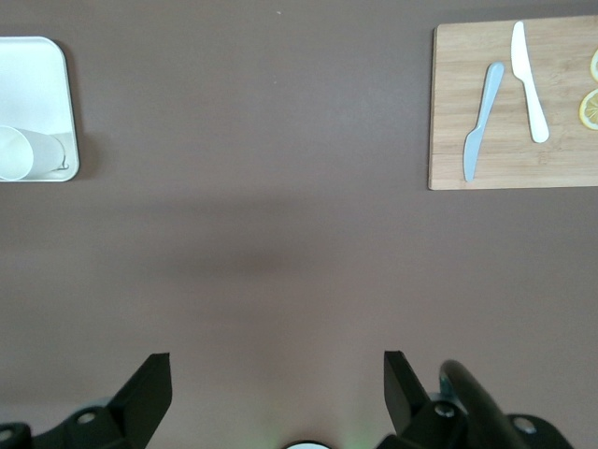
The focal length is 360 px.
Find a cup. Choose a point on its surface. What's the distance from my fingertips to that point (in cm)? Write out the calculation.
Where the fingertips would meet: pixel (277, 357), depth ≈ 16.4 cm
Cup: pixel (30, 154), depth ≈ 51.3 cm
Ahead = object depth - fingertip depth = 51.3 - 16.4 = 34.9 cm
Right of the fingertips ≈ -37.7 cm
Down from the fingertips ≈ -16.2 cm
Total distance = √(ahead² + right² + down²) = √(34.9² + (-37.7)² + (-16.2)²) = 53.9 cm
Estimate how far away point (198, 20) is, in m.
0.54
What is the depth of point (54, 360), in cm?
68.1
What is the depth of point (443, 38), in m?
0.52
